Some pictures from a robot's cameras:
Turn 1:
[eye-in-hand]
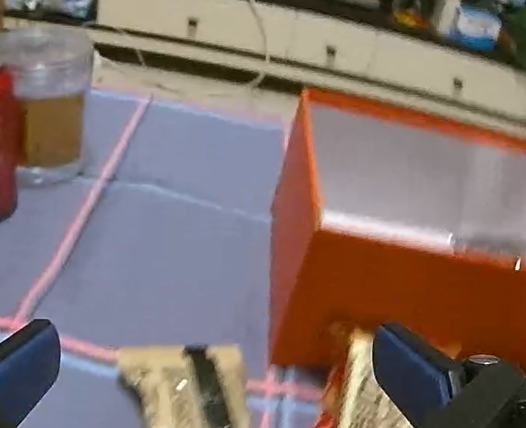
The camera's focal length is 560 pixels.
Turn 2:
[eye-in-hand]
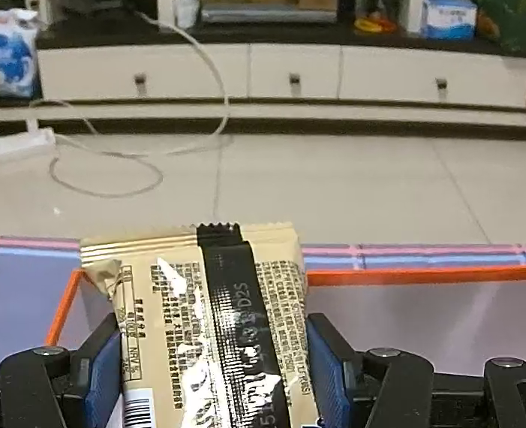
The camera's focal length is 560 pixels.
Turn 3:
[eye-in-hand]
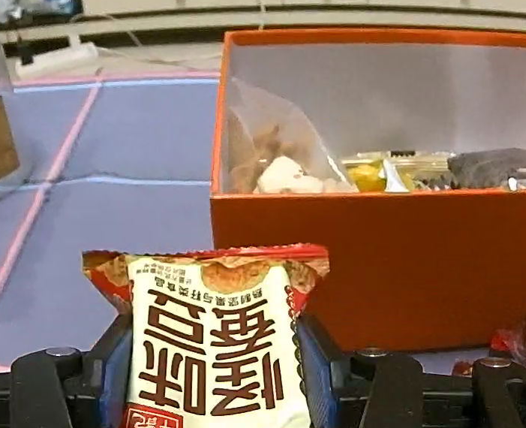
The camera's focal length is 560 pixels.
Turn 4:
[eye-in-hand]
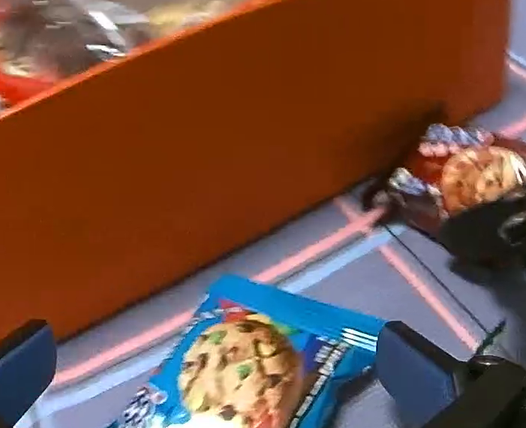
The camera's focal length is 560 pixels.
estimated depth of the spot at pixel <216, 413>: 15.6 cm
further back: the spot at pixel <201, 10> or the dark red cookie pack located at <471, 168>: the spot at pixel <201, 10>
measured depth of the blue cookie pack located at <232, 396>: 15.9 cm
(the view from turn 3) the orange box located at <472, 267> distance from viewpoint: 22.9 cm
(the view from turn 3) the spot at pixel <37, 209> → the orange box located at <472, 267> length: 28.2 cm
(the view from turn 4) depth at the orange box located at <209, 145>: 19.5 cm
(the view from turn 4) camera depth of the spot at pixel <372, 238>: 22.7 cm
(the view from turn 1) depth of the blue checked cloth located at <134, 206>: 41.2 cm
